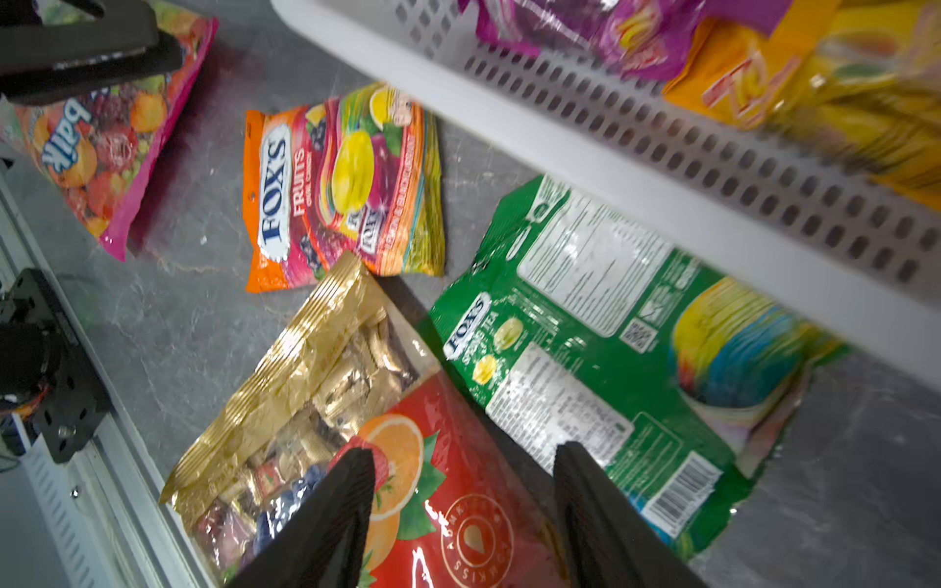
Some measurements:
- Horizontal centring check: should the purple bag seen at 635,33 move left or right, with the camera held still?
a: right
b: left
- b
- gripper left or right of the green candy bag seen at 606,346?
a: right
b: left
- b
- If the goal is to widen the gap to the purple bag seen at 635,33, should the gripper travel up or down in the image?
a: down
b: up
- a
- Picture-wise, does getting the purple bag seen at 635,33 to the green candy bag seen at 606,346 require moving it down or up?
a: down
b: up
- a
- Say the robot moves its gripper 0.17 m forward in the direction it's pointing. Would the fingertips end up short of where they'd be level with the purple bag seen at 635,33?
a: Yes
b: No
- b
